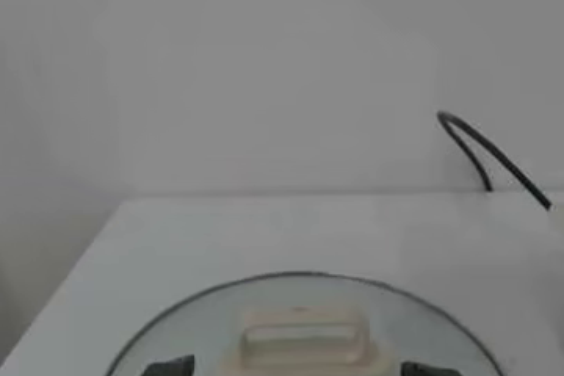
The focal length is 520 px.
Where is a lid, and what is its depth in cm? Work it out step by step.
Position in the image: (417, 334)
Opposite edges: (129, 343), (480, 343)
Size in the image = 480 − 129 = 351 px
Physical size ≈ 26.7 cm
Distance from the camera = focal length × physical size ÷ size in the image = 520 × 26.7 ÷ 351 = 39.6 cm
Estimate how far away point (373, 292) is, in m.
0.44
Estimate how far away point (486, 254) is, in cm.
49.0
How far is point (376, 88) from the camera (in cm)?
56.5
